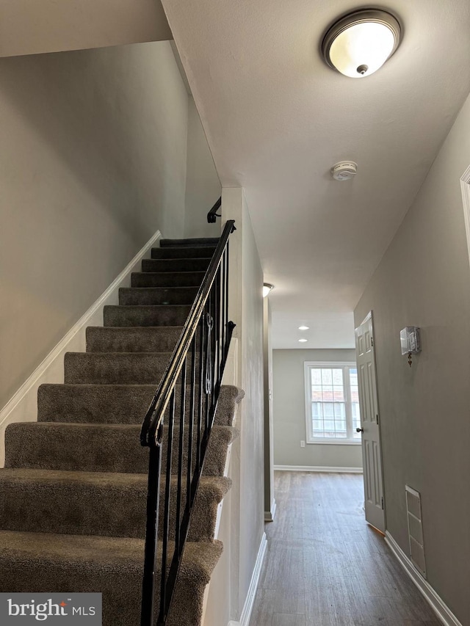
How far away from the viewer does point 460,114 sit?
1918 millimetres

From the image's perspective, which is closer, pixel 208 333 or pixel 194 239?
pixel 208 333

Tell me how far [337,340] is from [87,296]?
6.45 metres

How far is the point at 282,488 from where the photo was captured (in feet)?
22.6

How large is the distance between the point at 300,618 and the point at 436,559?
2.79 feet

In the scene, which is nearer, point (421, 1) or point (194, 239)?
point (421, 1)

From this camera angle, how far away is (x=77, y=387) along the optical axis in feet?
7.69

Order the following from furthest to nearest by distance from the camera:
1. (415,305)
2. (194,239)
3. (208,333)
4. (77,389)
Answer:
(194,239), (415,305), (77,389), (208,333)

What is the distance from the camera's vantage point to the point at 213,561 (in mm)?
1427

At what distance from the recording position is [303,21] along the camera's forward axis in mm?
1467

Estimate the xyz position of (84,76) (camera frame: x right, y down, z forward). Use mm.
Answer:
(-1045, -1646, 2979)

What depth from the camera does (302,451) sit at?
9297mm

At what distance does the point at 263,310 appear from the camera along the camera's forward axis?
4.61 meters

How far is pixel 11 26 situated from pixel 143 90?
2.92 metres

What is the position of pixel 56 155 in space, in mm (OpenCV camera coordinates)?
(-1084, -961, 2604)

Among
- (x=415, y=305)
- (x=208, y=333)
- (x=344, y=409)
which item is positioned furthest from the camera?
(x=344, y=409)

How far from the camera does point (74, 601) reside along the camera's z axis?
138 centimetres

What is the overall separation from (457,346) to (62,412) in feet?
6.79

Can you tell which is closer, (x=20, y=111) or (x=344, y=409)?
(x=20, y=111)

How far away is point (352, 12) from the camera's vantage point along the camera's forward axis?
1.43 meters

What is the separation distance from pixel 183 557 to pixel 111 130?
314 cm

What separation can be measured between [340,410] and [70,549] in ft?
28.1

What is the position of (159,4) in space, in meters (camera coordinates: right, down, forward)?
(-0.26, -1.08, 1.50)
